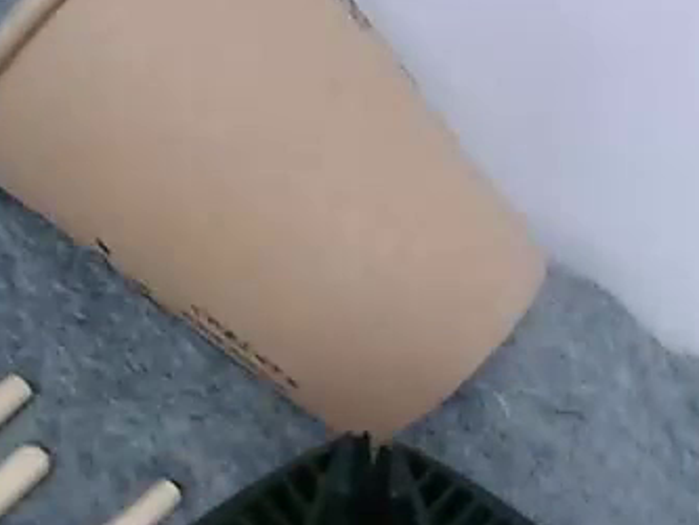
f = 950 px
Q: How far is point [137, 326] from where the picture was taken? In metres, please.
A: Roughly 0.182 metres from the viewpoint.
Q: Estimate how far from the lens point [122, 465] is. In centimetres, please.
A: The depth is 16.8 centimetres.
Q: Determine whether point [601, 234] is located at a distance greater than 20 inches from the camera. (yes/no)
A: No.
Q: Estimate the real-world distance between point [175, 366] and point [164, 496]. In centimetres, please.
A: Roughly 2.5 centimetres.
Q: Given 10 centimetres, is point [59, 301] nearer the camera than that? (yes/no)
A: No.
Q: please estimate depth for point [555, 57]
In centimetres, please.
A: 22.6 centimetres.
